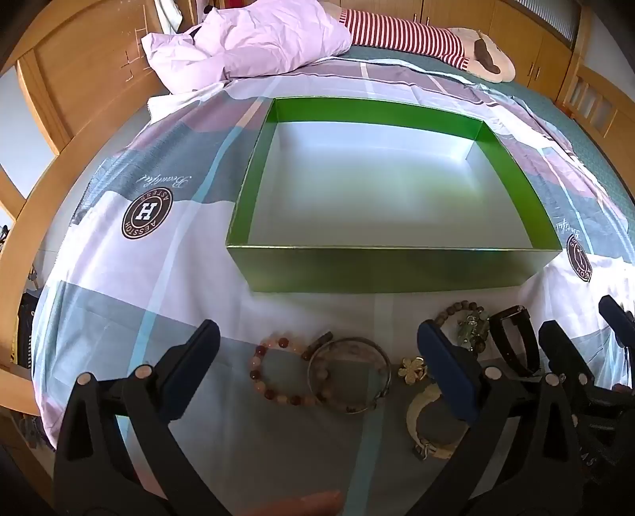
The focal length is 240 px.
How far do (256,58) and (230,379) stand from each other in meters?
0.571

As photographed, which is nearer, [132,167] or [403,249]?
[403,249]

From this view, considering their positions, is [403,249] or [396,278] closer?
[403,249]

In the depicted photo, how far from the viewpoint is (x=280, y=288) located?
0.188 metres

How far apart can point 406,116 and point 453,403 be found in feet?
0.952

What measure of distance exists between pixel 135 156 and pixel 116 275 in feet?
0.629

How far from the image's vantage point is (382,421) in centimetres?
14.3

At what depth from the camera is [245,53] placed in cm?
37.6

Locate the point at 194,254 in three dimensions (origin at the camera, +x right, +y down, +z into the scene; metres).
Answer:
(-0.119, 0.001, 0.215)

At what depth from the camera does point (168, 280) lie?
202mm

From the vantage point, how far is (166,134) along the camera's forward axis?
29.4 cm

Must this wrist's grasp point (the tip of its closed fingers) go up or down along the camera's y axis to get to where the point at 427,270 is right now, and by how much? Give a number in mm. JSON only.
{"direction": "up", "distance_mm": 23}

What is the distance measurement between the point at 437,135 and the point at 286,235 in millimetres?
235

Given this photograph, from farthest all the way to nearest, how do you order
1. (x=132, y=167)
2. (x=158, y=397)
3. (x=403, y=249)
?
1. (x=132, y=167)
2. (x=403, y=249)
3. (x=158, y=397)

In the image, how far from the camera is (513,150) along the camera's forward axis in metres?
0.321

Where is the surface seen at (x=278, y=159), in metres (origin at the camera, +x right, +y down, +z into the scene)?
(-0.047, -0.113, 0.280)

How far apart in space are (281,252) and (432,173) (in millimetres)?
234

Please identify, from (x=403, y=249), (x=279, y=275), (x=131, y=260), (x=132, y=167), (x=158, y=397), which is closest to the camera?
(x=158, y=397)

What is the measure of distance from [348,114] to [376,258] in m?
0.199

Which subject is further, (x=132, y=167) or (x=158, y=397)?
(x=132, y=167)

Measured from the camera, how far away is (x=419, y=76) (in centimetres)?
48.1

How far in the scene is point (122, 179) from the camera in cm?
24.5

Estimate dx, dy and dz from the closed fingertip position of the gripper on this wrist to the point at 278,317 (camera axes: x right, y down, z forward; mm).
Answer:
(-30, 16, 56)

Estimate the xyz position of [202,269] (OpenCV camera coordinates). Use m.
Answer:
(-0.106, 0.015, 0.207)

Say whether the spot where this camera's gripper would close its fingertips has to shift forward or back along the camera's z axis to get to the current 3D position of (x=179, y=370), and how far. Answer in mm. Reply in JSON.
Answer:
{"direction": "back", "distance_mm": 64}

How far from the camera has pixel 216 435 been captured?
135 mm

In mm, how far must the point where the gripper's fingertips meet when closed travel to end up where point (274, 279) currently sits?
54
